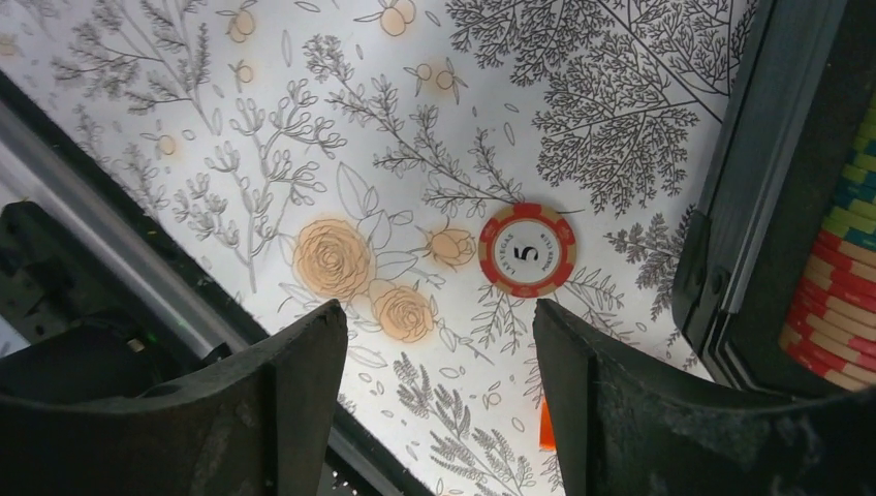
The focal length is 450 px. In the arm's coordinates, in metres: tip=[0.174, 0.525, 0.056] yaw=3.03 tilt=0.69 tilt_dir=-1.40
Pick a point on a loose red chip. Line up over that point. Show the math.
Loose red chip: pixel (527, 250)
Going straight down, the gripper lands at: (465, 272)
Gap right in the picture ~ 0.026 m
Gap up in the picture ~ 0.011 m
Picture right, in the arm's axes = (cos(yaw), sin(yaw)) = (cos(3.03), sin(3.03)) = (-0.994, 0.111)
Picture up, in the arm's axes = (-sin(yaw), cos(yaw)) = (-0.111, -0.994)
Move = gap right * picture right + gap up * picture up = 0.026 * (-0.994, 0.111) + 0.011 * (-0.111, -0.994) = (-0.027, -0.008) m
New position = tip + move = (0.174, 0.525) + (-0.027, -0.008) = (0.147, 0.517) m
Distance to move = sqrt((-0.027)**2 + (-0.008)**2) = 0.028 m
Lined up already (within 0.02 m)? 0.028 >= 0.02, so no
